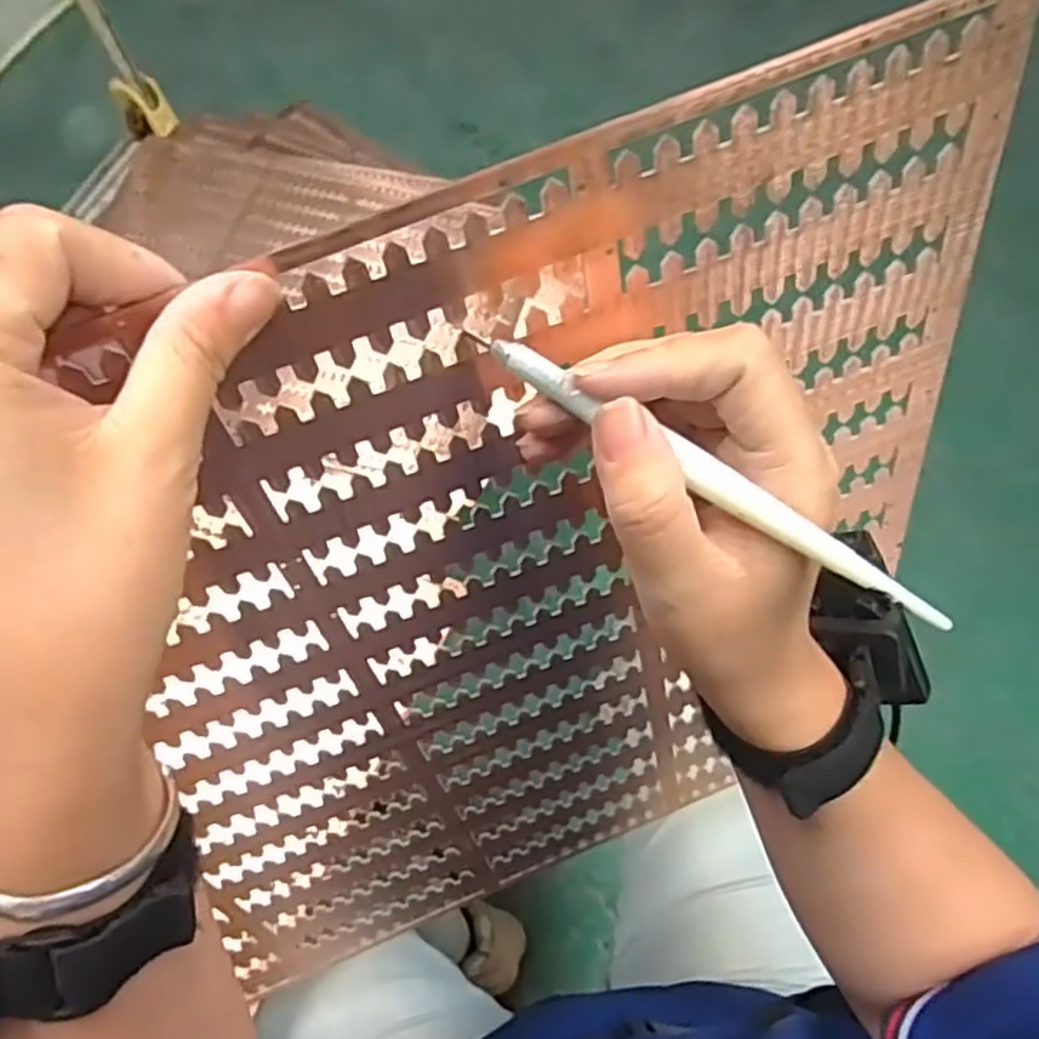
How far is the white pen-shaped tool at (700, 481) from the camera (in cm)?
22.0
